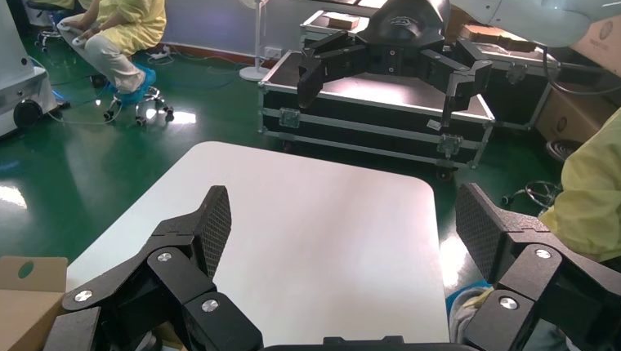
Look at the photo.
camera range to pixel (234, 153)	0.9 m
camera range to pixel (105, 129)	2.2 m
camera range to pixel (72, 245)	1.5 m
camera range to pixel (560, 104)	2.3 m
